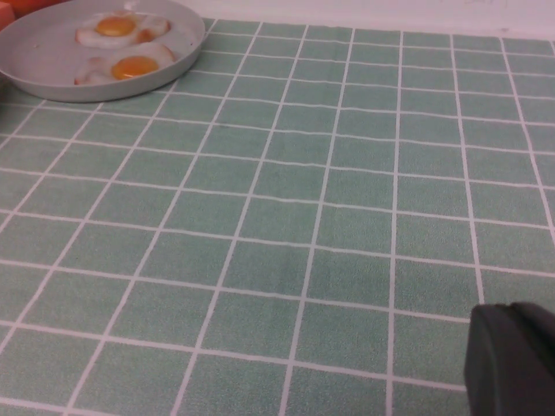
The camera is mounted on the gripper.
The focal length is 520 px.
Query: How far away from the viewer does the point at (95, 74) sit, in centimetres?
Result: about 46.3 centimetres
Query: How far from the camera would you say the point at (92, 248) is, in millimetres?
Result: about 322 millimetres
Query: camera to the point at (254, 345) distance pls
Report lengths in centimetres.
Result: about 26.7 centimetres
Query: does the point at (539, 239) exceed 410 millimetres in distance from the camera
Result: no
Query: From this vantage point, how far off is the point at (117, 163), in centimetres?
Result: about 38.5 centimetres
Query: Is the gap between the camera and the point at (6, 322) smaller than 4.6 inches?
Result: no
